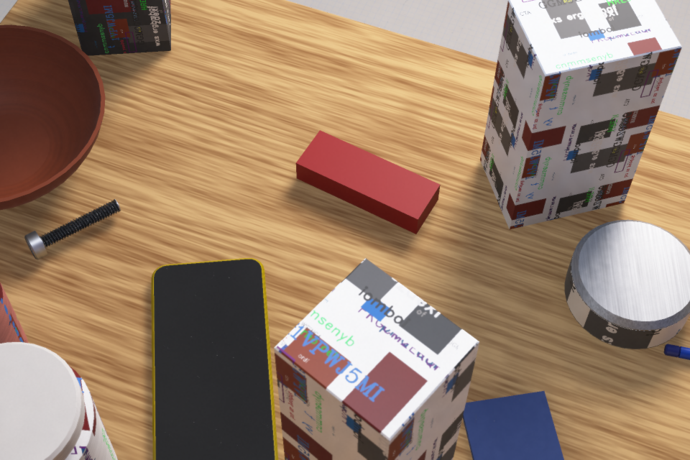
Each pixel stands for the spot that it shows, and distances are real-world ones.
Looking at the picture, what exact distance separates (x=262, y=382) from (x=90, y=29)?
0.319m

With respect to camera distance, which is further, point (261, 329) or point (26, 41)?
point (26, 41)

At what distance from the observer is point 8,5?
6.740 ft

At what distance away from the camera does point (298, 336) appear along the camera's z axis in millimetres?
535

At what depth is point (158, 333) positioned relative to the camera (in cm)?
75.2

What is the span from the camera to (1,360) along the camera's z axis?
616 millimetres

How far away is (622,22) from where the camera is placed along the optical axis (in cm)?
69.4

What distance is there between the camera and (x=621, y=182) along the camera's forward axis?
797mm

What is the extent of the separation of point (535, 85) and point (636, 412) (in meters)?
0.221

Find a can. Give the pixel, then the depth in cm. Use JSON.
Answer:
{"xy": [629, 284], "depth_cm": 74.4}

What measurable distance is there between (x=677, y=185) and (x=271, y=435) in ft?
1.150

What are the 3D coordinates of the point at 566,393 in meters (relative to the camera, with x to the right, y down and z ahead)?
(0.144, 0.106, 0.740)

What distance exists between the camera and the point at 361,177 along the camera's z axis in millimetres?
810

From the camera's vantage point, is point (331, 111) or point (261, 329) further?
point (331, 111)

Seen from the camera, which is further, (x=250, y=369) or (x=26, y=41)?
(x=26, y=41)

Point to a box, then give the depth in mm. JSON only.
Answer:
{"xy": [573, 103], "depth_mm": 702}

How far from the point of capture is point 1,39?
33.50 inches

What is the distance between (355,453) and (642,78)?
1.005 ft

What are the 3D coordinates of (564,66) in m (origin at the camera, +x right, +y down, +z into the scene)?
(0.130, -0.097, 0.674)
